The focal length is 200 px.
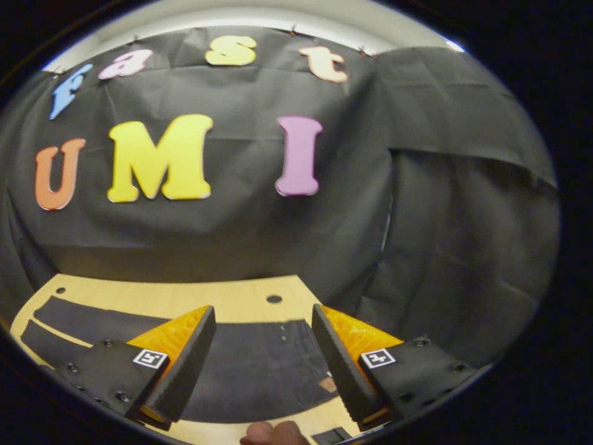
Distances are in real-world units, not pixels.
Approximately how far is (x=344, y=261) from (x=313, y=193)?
35.1 cm

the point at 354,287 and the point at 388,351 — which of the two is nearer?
the point at 388,351

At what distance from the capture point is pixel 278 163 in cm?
63.4

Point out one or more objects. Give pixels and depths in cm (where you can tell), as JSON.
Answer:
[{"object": "wooden table", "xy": [164, 296], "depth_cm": 51.8}, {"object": "legs", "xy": [71, 324]}, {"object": "jeans", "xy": [262, 364], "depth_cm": 32.3}]

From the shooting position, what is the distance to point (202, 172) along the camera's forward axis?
1.809 ft

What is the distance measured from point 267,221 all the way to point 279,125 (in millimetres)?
388

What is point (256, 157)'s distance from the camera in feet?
1.98

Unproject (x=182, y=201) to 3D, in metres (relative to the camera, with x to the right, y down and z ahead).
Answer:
(-0.353, -0.079, 0.544)

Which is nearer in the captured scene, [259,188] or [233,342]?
[233,342]

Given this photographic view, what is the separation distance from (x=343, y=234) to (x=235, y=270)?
448mm

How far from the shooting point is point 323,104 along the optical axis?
0.65 metres

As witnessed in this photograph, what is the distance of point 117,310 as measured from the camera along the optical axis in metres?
0.36

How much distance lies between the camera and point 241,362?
0.32 m

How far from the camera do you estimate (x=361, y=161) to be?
0.75 m

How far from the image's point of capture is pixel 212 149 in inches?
21.46

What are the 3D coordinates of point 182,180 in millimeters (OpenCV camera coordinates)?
(-348, -152, 529)

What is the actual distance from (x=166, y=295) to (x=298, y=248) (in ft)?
1.73

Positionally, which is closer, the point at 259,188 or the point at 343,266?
the point at 259,188
